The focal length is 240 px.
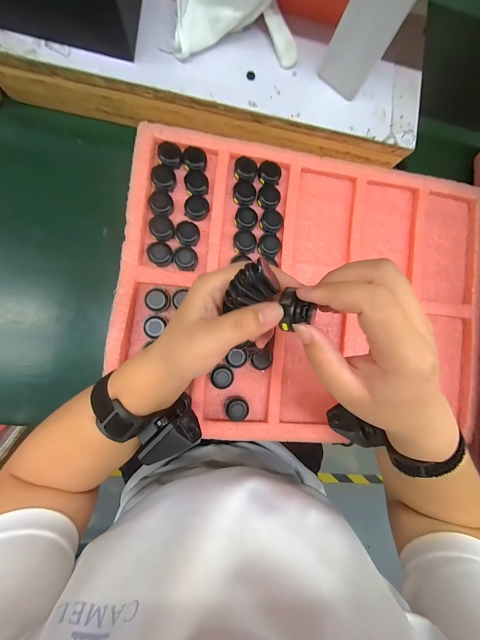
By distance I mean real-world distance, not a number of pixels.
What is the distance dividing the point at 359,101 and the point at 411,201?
0.503 ft

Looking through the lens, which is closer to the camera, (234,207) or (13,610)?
(13,610)

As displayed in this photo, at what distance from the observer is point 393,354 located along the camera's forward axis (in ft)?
0.42

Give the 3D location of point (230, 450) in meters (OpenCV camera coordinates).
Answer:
(-0.015, 0.198, 0.365)

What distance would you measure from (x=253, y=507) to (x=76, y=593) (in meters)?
0.14

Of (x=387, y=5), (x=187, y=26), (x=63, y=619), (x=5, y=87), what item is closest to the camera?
(x=63, y=619)

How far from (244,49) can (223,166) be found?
0.384 ft

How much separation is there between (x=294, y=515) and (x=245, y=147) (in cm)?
42.4

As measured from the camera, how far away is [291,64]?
0.27 meters

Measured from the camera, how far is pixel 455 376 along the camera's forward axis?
0.36 meters

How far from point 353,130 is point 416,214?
0.498ft

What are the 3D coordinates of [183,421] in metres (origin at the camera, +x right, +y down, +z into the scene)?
(-0.053, 0.096, 0.226)

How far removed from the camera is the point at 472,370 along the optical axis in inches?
13.48

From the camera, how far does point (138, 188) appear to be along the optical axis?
0.29m

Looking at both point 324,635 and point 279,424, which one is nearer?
point 324,635

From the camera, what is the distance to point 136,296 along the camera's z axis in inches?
11.67

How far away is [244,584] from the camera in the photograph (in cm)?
18.6

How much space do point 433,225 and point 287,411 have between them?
1.128 ft

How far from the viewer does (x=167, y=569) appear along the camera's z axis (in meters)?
0.18

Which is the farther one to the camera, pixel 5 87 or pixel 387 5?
pixel 5 87

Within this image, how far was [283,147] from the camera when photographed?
0.31 metres

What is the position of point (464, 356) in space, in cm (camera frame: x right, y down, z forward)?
(32.8, 5.4, 35.2)

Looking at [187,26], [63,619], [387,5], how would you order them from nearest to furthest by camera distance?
[63,619]
[387,5]
[187,26]
